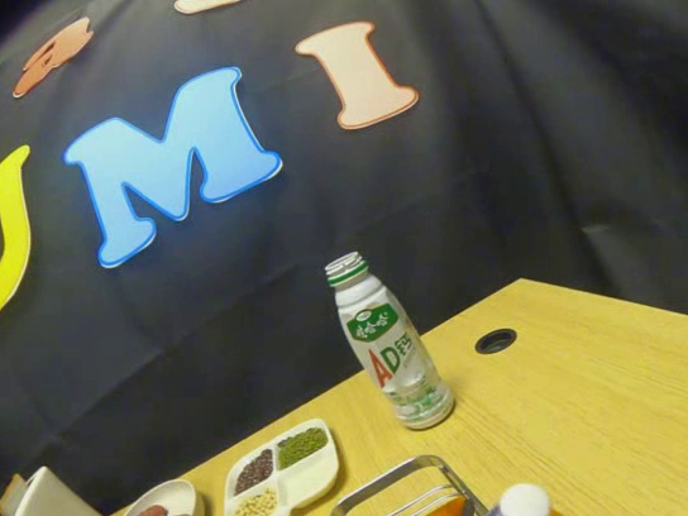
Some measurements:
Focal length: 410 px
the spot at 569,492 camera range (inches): 7.4
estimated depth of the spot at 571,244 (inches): 30.8
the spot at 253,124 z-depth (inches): 28.9
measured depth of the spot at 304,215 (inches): 28.9
